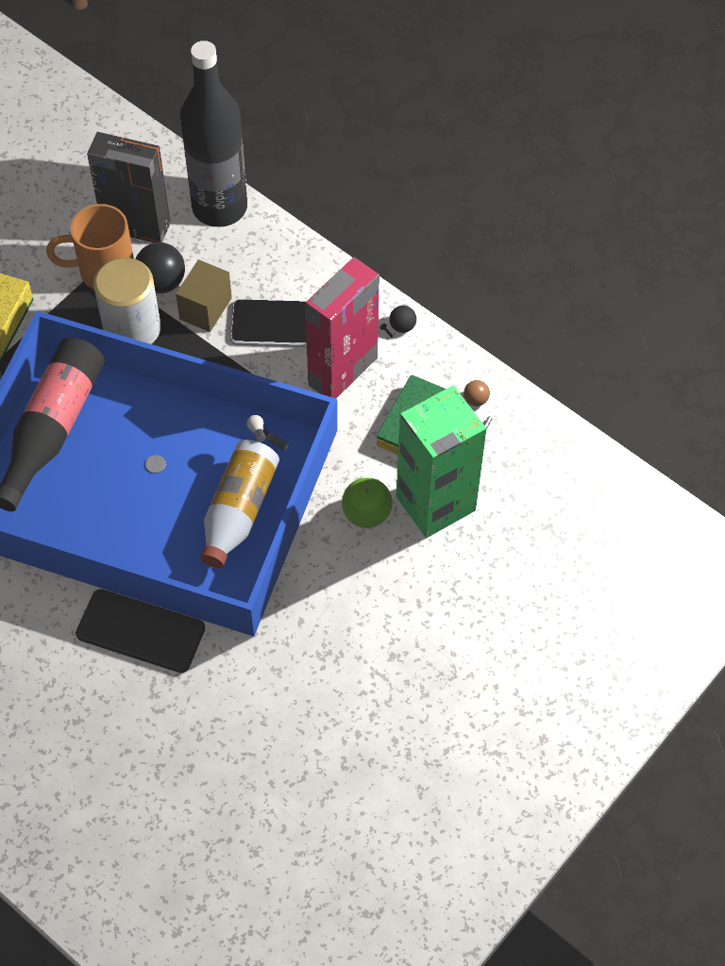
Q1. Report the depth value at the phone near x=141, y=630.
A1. The camera depth at the phone near x=141, y=630 is 2.09 m.

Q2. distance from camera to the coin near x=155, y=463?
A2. The coin near x=155, y=463 is at a depth of 2.20 m.

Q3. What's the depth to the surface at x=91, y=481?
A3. The z-distance from the camera to the surface at x=91, y=481 is 2.19 m.

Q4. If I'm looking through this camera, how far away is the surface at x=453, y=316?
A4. The surface at x=453, y=316 lies at roughly 3.11 m from the camera.

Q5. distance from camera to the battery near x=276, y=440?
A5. The distance between the camera and the battery near x=276, y=440 comes out to 2.21 m.

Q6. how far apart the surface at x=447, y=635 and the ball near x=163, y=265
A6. The estimated distance from the ball near x=163, y=265 to the surface at x=447, y=635 is 0.61 m.

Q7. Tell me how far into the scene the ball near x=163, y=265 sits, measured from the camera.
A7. The ball near x=163, y=265 appears at a camera distance of 2.28 m.

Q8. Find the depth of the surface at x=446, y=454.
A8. The image puts the surface at x=446, y=454 at a depth of 2.00 m.

